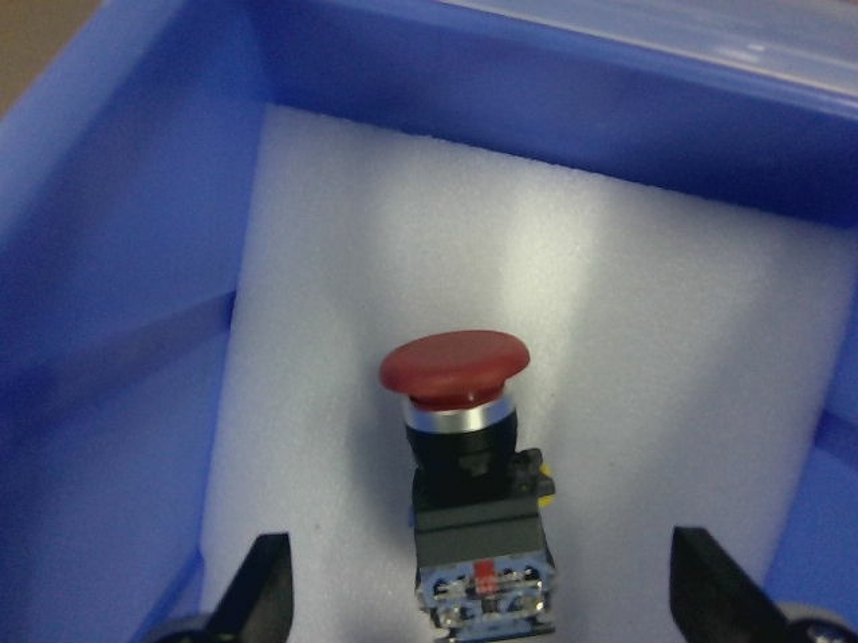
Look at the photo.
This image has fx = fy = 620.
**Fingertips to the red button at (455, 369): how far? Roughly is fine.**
5 centimeters

